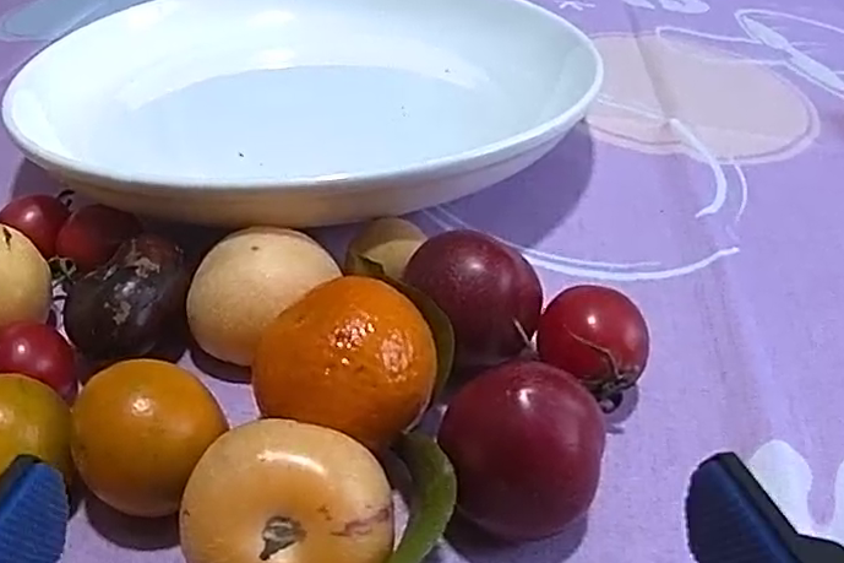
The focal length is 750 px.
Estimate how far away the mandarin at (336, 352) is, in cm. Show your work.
Real span: about 4.3 cm
Edge pixels: (264, 331), (435, 381)
Span in the image = sqrt((435 - 264)^2 + (381 - 331)^2) = 178 px
Distance = focal length * real span / span in the image = 750 * 4.3 / 178 = 18.1 cm
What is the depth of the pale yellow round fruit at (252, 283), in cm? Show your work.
Real span: about 4.4 cm
Edge pixels: (195, 340), (304, 234)
Span in the image = sqrt((304 - 195)^2 + (340 - 234)^2) = 152 px
Distance = focal length * real span / span in the image = 750 * 4.4 / 152 = 21.7 cm
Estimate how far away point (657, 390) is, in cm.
20.6
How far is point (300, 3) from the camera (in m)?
0.42
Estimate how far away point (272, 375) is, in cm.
17.6
